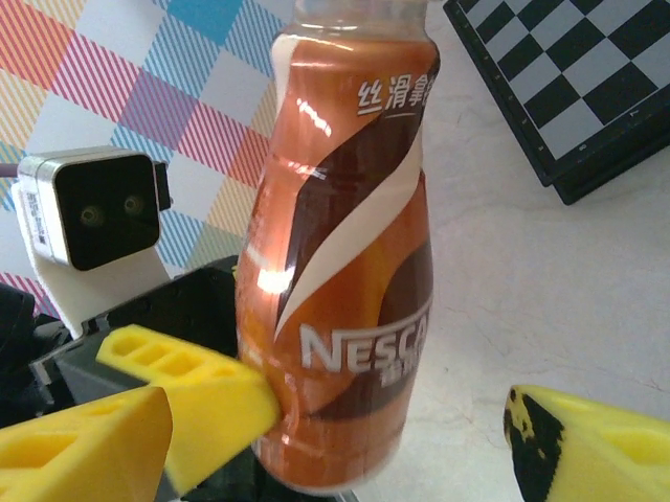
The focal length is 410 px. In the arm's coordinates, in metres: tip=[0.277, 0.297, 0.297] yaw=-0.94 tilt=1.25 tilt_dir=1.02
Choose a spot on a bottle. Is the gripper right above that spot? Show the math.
Bottle: pixel (345, 261)
Where the gripper would land: right of the picture
Offset right in the picture ≈ 0.013 m (measured in the arm's xy plane; from this camera angle, the point appears left of the landing spot)
Offset up in the picture ≈ 0.030 m
Picture right, in the arm's axes = (cos(yaw), sin(yaw)) = (cos(-0.94), sin(-0.94)) = (0.590, -0.808)
Picture up, in the arm's axes = (-sin(yaw), cos(yaw)) = (0.808, 0.590)
Move = offset right * picture right + offset up * picture up = 0.013 * (0.590, -0.808) + 0.030 * (0.808, 0.590) = (0.032, 0.007) m
Goal = tip + move = (0.277, 0.297) + (0.032, 0.007) = (0.309, 0.304) m
Length of the move = sqrt(0.032^2 + 0.007^2) = 0.033 m
Lined up (within 0.02 m)? 0.033 >= 0.02, so no
